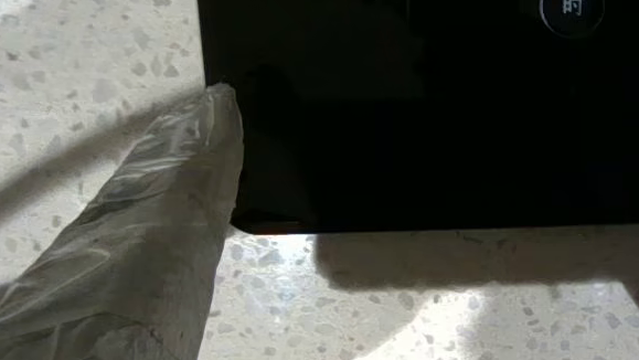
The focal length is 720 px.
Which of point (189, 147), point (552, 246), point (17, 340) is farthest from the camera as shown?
point (552, 246)

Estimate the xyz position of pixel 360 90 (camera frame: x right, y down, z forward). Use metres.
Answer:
(0.009, -0.018, 0.147)

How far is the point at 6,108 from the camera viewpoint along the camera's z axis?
0.523ft

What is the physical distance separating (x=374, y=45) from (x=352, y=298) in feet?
0.18

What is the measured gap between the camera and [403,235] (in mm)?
156

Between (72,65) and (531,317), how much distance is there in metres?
0.11

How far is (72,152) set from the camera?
0.16 metres

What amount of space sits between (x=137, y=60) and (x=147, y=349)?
0.08m

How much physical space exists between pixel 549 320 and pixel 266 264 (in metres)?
0.06

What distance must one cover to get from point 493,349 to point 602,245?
34mm

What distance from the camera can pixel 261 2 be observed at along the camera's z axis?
145mm

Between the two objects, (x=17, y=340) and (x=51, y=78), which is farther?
(x=51, y=78)

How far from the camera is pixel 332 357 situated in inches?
6.51

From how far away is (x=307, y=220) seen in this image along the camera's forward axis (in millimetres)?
156

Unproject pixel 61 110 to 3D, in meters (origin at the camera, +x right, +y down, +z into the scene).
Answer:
(-0.051, -0.014, 0.158)

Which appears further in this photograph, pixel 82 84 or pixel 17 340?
pixel 82 84

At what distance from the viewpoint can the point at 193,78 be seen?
0.500ft

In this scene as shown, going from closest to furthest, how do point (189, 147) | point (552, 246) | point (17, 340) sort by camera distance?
point (17, 340)
point (189, 147)
point (552, 246)

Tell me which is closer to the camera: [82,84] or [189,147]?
[189,147]

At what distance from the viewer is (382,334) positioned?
162 mm

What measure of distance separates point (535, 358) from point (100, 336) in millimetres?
109

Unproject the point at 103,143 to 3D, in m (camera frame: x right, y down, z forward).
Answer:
(-0.043, -0.008, 0.159)

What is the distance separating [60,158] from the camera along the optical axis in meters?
0.16
